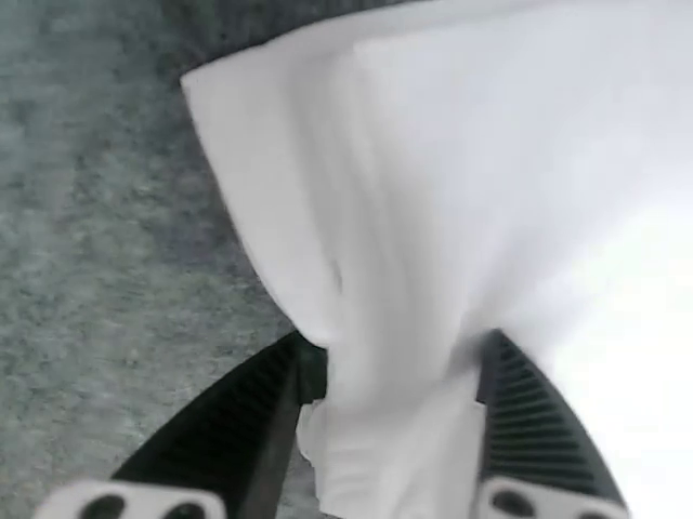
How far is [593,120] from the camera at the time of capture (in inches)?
3.81

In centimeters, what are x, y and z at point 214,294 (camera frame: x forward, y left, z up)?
(11.4, 3.3, -0.8)

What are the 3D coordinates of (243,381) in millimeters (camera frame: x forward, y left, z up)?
(104, 24, -26)

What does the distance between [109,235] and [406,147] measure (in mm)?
67

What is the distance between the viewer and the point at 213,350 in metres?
0.121

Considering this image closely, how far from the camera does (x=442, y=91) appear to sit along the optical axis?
0.306 ft

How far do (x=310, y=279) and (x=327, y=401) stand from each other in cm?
3.5

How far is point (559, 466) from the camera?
0.084 metres

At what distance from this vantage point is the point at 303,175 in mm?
99

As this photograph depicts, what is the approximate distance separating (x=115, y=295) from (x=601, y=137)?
0.364ft

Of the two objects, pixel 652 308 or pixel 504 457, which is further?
pixel 652 308

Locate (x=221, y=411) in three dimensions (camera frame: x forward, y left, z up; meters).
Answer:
(0.096, 0.026, -0.030)

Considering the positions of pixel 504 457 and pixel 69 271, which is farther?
pixel 69 271

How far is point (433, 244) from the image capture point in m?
0.107

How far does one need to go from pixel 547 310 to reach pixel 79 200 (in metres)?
0.106

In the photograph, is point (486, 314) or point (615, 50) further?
point (486, 314)

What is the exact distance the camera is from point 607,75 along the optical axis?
0.093 m

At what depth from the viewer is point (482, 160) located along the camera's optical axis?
100 mm

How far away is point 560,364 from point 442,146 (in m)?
0.063

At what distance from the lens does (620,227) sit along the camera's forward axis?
0.106 metres

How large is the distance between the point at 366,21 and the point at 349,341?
0.069m
